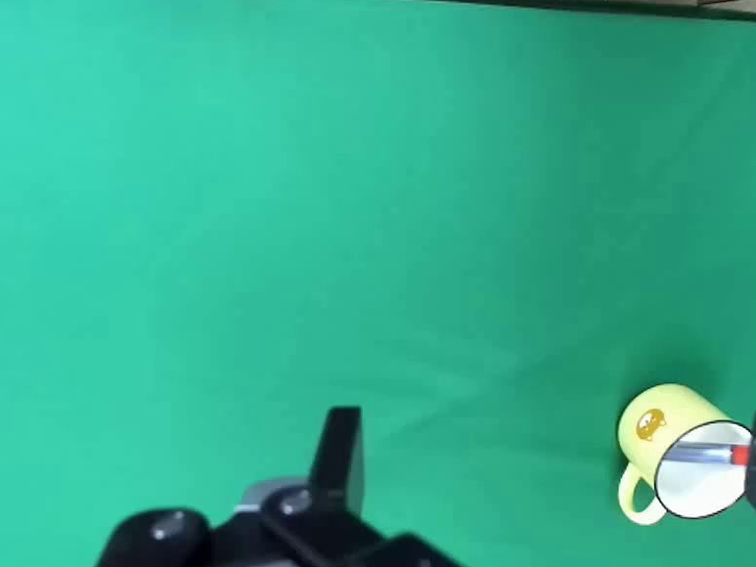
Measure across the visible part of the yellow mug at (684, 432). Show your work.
Actual size ≈ 11.5 cm
Edge pixels: (684, 386), (684, 517)
Apparent size = 517 - 386 = 131 px
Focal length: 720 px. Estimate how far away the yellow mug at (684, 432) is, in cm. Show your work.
Distance from the camera = focal length · actual size / apparent size = 720 · 11.5 / 131 = 63.2 cm
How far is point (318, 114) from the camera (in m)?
0.517
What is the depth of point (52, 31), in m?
0.468
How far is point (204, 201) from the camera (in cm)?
52.6
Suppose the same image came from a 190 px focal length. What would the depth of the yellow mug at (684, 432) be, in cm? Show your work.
Distance from the camera = focal length · actual size / apparent size = 190 · 11.5 / 131 = 16.7 cm
